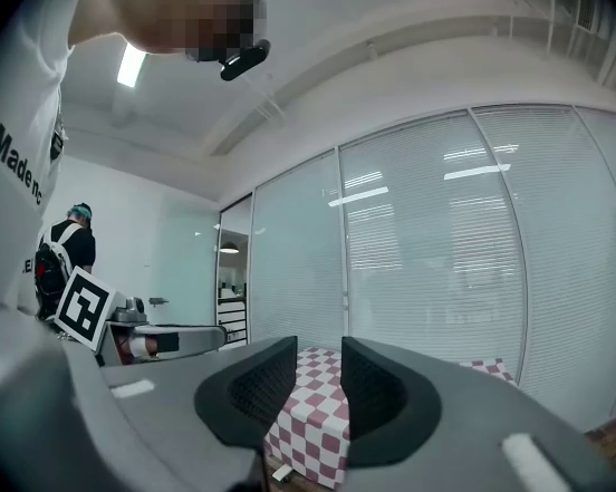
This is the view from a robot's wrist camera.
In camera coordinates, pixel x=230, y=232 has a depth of 2668 mm.
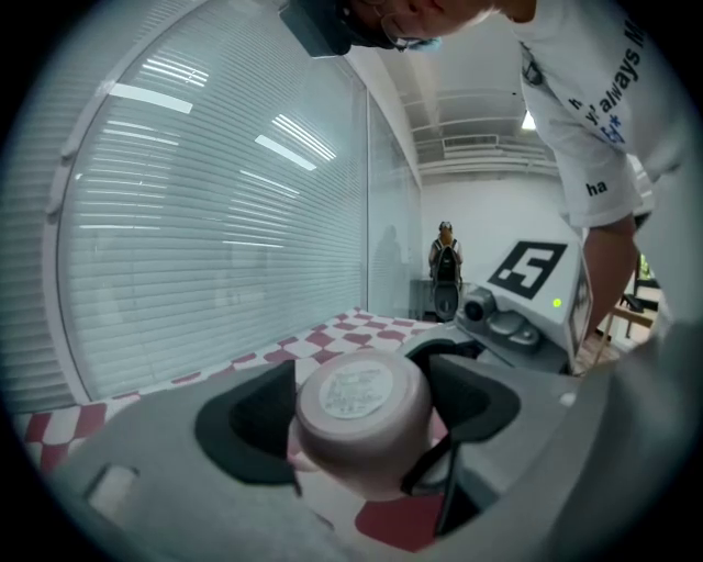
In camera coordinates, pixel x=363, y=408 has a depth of 67 mm.
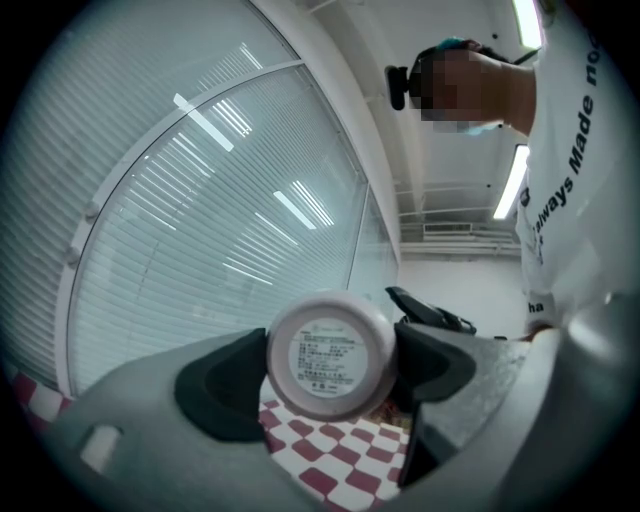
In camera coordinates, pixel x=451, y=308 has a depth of 2577 mm.
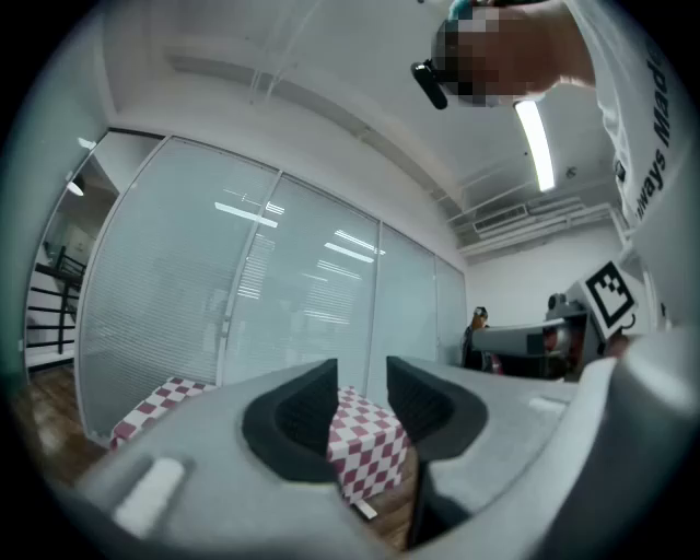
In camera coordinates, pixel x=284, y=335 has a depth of 1066 mm.
